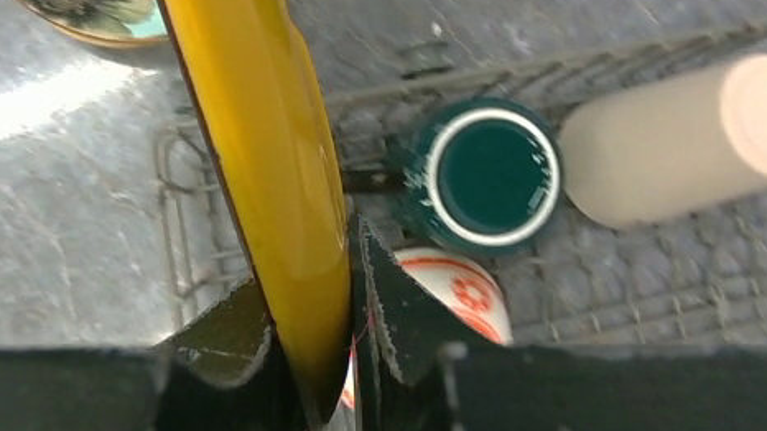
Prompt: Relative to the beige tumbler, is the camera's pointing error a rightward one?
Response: no

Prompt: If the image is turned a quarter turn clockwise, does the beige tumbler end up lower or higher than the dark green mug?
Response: lower

